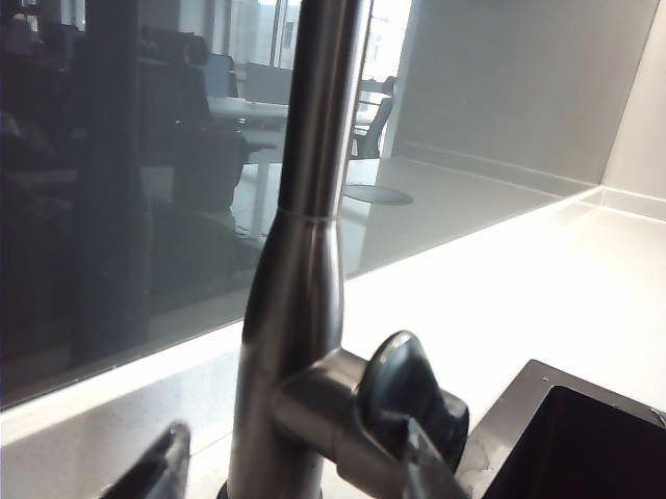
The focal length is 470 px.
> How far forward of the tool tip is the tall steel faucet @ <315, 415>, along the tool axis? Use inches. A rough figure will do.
2 in
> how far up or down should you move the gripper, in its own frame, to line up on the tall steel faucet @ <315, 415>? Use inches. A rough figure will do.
2 in down
